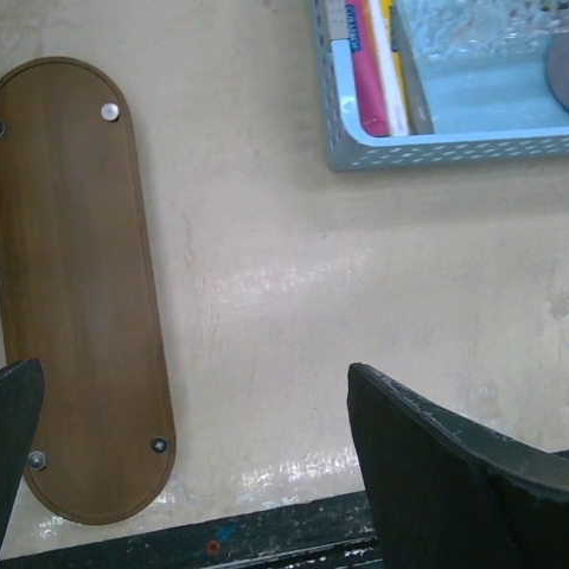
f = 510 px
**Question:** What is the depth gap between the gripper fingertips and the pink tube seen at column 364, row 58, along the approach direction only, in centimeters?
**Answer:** 26.4 cm

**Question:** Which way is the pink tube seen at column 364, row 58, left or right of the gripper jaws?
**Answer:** right

